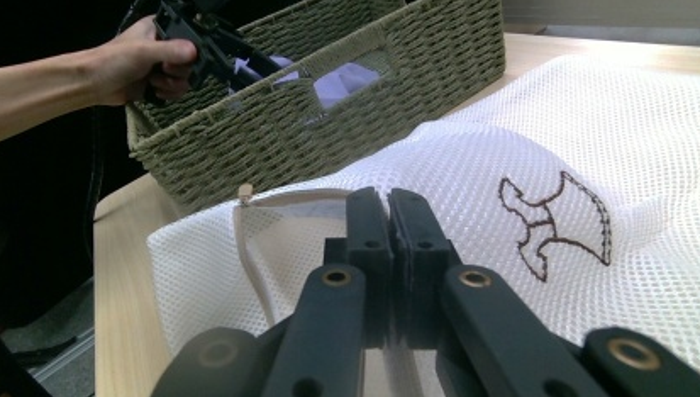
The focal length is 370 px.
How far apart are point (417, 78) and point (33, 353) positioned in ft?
5.368

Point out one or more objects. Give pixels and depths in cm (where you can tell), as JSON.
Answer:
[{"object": "green woven basket", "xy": [373, 111], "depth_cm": 35.6}, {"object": "white mesh laundry bag", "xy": [500, 155]}, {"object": "beige edge band", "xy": [241, 241]}, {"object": "brown stitched logo", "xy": [555, 219], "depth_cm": 18.4}]

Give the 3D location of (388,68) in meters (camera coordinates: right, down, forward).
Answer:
(0.037, -0.124, 0.350)

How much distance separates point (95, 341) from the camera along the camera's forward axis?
0.303 metres

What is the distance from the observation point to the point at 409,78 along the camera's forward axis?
36.1 cm

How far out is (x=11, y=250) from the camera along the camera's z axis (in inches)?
41.17

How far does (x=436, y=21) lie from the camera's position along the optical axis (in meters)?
0.352

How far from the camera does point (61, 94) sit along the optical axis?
0.349 m

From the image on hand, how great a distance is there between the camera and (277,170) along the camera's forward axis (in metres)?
0.332

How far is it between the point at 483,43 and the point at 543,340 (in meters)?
0.398

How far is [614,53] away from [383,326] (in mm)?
438

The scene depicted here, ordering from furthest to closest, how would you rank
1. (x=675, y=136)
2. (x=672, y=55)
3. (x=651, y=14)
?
(x=651, y=14) → (x=672, y=55) → (x=675, y=136)

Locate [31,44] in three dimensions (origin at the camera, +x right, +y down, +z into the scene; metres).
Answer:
(-0.756, -0.364, 0.865)

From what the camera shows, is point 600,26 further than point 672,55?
Yes

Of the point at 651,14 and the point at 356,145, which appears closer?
the point at 356,145

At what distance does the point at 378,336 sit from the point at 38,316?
152.7 centimetres

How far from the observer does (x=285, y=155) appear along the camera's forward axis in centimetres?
33.0

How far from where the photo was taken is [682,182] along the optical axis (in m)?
0.238
